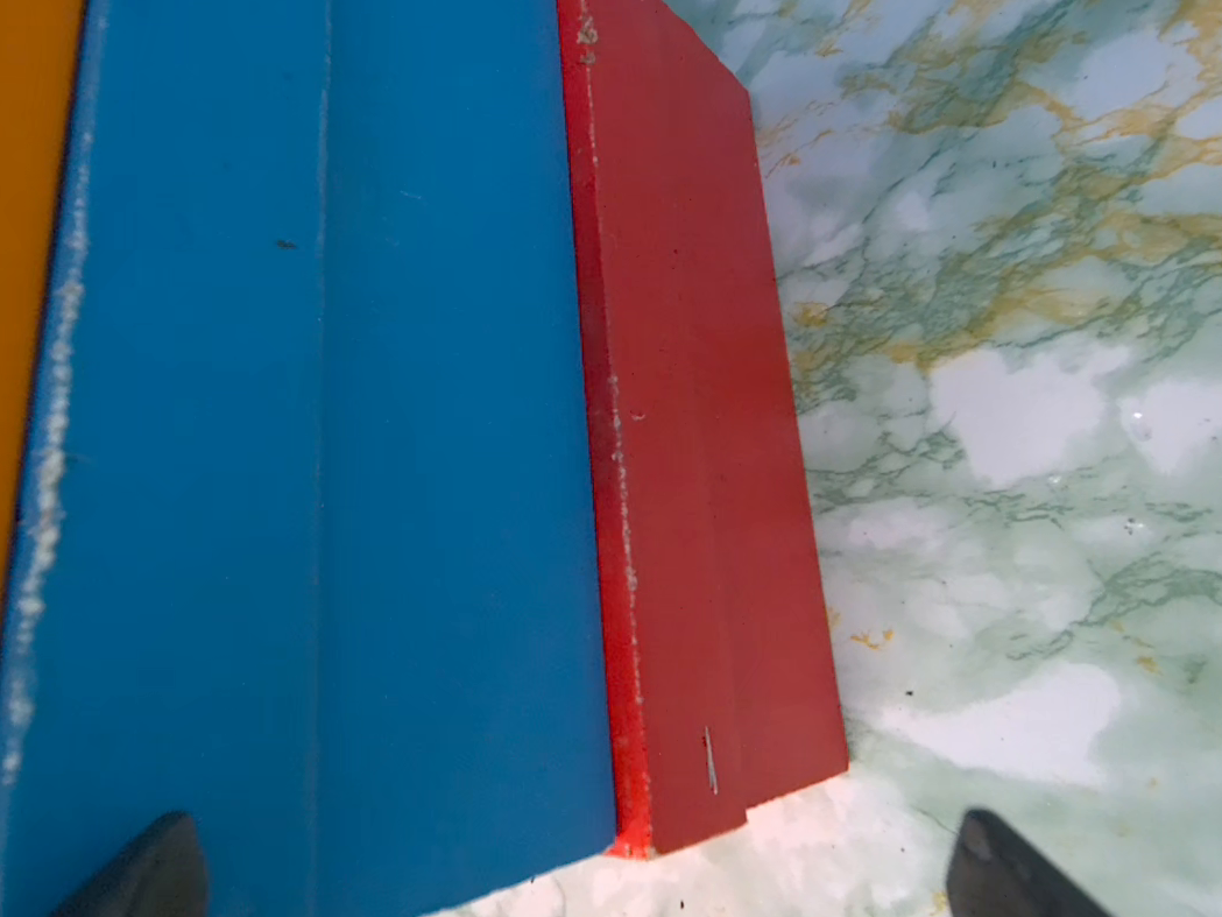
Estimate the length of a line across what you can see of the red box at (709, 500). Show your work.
Actual size ~ 23.5 cm
Edge pixels: (679, 18), (731, 828)
Size in pixels = sqrt((731 - 679)**2 + (828 - 18)**2) = 812 px
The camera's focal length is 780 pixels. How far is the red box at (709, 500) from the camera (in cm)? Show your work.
Distance = focal length * actual size / size in pixels = 780 * 23.5 / 812 = 22.6 cm
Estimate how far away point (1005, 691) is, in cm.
22.6
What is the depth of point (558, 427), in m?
0.182
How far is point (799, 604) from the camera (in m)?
0.248
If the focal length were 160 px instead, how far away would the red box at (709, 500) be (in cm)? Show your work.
Distance = focal length * actual size / size in pixels = 160 * 23.5 / 812 = 4.6 cm
